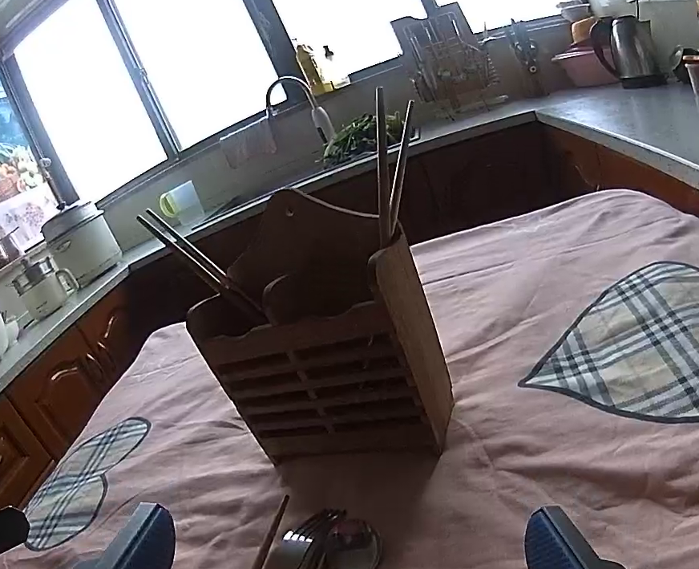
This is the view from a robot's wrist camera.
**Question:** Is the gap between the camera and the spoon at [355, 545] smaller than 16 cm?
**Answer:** no

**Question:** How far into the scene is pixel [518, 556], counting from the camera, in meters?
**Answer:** around 0.209 m

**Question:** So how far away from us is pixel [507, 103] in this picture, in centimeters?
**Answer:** around 159.6 cm

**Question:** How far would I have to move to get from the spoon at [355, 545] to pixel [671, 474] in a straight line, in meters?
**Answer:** around 0.186 m

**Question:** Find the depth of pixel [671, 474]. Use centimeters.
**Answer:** around 20.7 cm

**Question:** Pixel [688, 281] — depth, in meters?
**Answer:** around 0.347 m

